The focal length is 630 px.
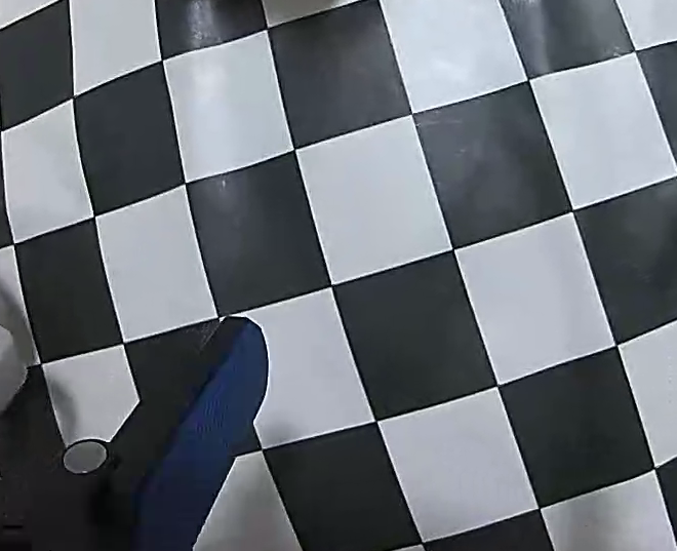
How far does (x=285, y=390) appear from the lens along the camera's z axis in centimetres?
20.3

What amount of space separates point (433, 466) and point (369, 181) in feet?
0.305

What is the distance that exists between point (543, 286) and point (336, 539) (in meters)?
0.108

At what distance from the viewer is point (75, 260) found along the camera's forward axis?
0.217 metres

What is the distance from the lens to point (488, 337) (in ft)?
0.630

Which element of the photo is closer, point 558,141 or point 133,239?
point 558,141

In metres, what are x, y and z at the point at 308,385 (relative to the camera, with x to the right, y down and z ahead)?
(-0.010, 0.035, 0.202)

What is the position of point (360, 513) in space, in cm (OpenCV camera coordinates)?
(0.4, 7.9, 19.9)

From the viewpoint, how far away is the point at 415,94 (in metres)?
0.196

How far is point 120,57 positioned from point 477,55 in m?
0.130

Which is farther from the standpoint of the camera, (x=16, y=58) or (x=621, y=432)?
(x=16, y=58)

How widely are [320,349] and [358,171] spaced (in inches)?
2.26

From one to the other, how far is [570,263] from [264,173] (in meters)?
0.102

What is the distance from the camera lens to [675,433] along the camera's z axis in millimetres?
181

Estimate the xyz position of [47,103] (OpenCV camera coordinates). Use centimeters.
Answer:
(-11.5, -5.9, 22.0)

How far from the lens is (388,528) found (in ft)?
0.648

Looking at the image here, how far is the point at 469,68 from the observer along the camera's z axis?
0.634ft

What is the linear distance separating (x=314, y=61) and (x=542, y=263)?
99 millimetres

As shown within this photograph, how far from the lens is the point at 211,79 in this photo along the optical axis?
0.682 feet

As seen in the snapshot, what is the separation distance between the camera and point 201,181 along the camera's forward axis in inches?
8.20

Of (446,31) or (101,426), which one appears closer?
(446,31)
